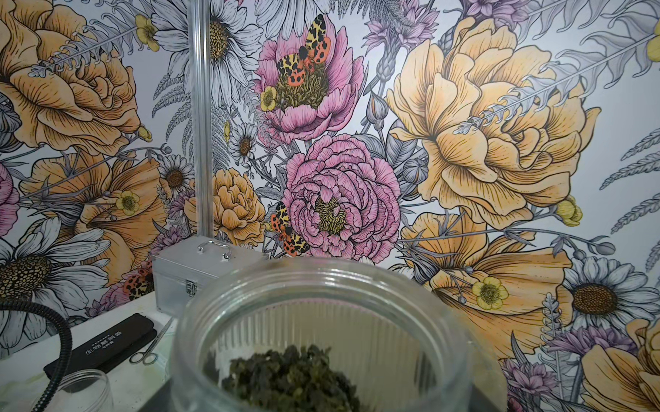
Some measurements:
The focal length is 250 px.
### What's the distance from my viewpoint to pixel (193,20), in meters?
About 0.694 meters.

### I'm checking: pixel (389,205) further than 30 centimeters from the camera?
Yes.

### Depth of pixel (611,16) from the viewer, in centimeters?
About 38.5 centimeters.

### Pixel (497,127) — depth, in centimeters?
About 46.1 centimeters.

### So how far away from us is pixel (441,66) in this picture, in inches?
About 19.2 inches.

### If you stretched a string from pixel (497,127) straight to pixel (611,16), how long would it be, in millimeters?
About 174 millimeters.

